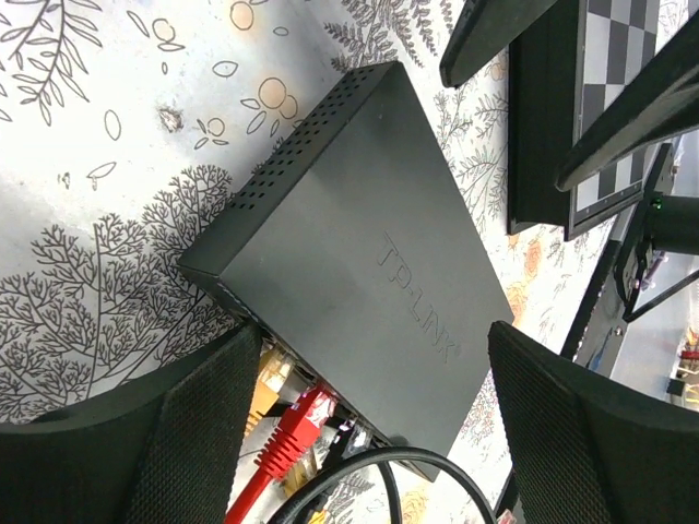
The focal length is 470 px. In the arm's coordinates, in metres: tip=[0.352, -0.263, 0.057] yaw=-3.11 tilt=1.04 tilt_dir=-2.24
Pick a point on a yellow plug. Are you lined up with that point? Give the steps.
Yellow plug: pixel (276, 365)
Spot straight below the gripper: (341, 317)
Error right in the image ≈ -0.020 m
Error up in the image ≈ -0.013 m
Image right, in the arm's axes = (cos(yaw), sin(yaw)) = (cos(-3.11), sin(-3.11)) = (-1.000, -0.032)
Image up, in the arm's axes = (-sin(yaw), cos(yaw)) = (0.032, -1.000)
Move = error right × image right + error up × image up = -0.020 × (-1.000, -0.032) + (-0.013) × (0.032, -1.000) = (0.020, 0.014) m
Goal = tip + move = (0.352, -0.263) + (0.020, 0.014) = (0.372, -0.249) m
Distance to move = √(0.020² + 0.014²) = 0.024 m
Lined up (within 0.02 m)? 0.024 ≥ 0.02, so no
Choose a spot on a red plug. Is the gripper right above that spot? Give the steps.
Red plug: pixel (305, 417)
Spot straight below the gripper: (341, 317)
Error right in the image ≈ -0.008 m
Error up in the image ≈ -0.037 m
Image right, in the arm's axes = (cos(yaw), sin(yaw)) = (cos(-3.11), sin(-3.11)) = (-1.000, -0.032)
Image up, in the arm's axes = (-sin(yaw), cos(yaw)) = (0.032, -1.000)
Move = error right × image right + error up × image up = -0.008 × (-1.000, -0.032) + (-0.037) × (0.032, -1.000) = (0.007, 0.037) m
Goal = tip + move = (0.352, -0.263) + (0.007, 0.037) = (0.359, -0.226) m
Distance to move = √(0.007² + 0.037²) = 0.038 m
Lined up (within 0.02 m)? 0.038 ≥ 0.02, so no
